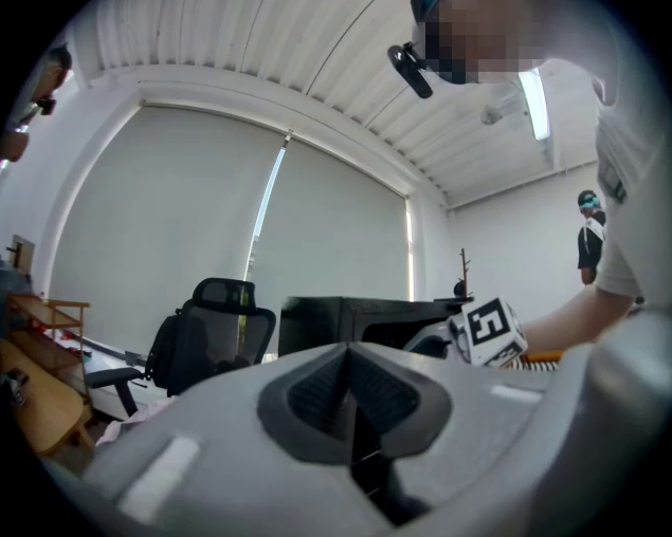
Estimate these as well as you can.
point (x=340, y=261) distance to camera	1.39 m
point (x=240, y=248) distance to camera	1.01 m
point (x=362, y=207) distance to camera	1.60 m
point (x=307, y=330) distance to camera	0.26 m
